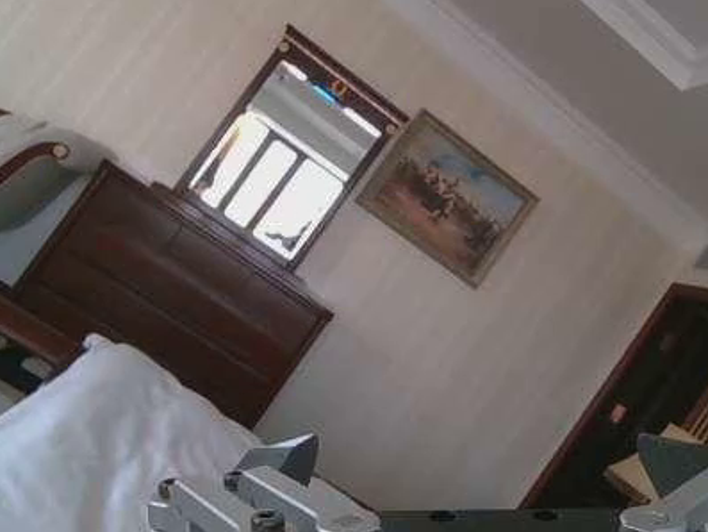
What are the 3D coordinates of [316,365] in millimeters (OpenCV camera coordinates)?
(-184, 504, 3605)

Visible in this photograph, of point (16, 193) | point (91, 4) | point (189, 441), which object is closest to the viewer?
point (189, 441)

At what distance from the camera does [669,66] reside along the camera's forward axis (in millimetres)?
2696

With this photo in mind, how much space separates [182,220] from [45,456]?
2.076 m

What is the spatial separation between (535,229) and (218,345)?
1742mm

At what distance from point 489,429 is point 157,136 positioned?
2.237 metres

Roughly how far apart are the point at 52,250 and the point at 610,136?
2.715 metres

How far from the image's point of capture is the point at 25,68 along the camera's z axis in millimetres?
3370

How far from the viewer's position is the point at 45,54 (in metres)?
3.374

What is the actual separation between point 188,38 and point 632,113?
2.127 meters

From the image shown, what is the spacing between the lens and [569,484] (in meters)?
3.582

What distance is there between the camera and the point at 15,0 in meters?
3.344

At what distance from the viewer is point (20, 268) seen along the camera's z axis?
10.815 ft

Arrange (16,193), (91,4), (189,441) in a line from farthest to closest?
(91,4), (16,193), (189,441)

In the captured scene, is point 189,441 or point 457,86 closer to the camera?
point 189,441

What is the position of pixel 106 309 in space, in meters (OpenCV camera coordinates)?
(-1.010, 0.183, 3.027)

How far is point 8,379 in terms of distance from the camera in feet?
9.245

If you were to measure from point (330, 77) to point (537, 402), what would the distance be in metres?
2.017

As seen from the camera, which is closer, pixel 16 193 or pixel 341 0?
pixel 16 193

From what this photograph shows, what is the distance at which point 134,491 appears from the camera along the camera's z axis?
42.59 inches

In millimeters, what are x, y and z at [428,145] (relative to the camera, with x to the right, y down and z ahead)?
(386, -613, 3591)

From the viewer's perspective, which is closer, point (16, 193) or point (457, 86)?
point (16, 193)

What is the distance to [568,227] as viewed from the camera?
12.173ft
